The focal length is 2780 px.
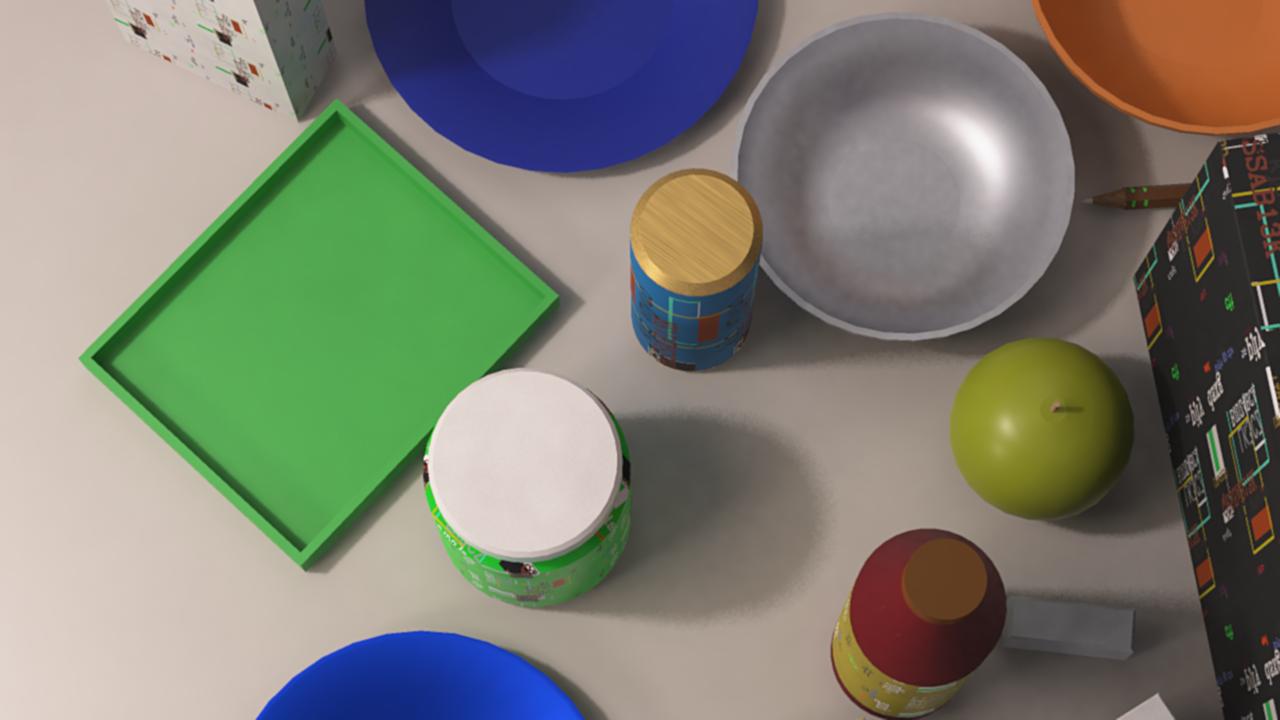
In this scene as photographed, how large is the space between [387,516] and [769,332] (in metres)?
0.187

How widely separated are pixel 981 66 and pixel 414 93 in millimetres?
252

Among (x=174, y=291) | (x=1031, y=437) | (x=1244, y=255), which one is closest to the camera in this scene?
(x=1244, y=255)

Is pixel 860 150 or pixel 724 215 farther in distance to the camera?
pixel 860 150

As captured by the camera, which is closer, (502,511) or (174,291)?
(502,511)

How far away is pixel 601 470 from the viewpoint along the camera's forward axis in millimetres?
1103

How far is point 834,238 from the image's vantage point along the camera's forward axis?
1.237 metres

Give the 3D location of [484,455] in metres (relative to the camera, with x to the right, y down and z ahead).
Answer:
(-0.062, 0.038, 1.104)

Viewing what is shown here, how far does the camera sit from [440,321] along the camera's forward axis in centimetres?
122.9

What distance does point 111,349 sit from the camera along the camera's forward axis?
4.019 feet

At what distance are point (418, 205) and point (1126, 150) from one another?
1.046ft

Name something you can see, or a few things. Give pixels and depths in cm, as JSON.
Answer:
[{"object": "bottle", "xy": [917, 623], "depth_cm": 103.3}, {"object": "can", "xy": [694, 268], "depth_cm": 109.9}]

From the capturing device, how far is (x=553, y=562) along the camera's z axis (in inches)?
43.75

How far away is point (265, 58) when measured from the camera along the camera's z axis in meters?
1.180

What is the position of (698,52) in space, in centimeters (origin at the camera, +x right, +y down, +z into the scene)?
(2.6, -13.8, 125.0)

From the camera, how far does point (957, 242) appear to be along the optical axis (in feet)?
4.056

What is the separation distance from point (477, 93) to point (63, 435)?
0.780 ft

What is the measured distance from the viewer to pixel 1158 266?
118.3 cm
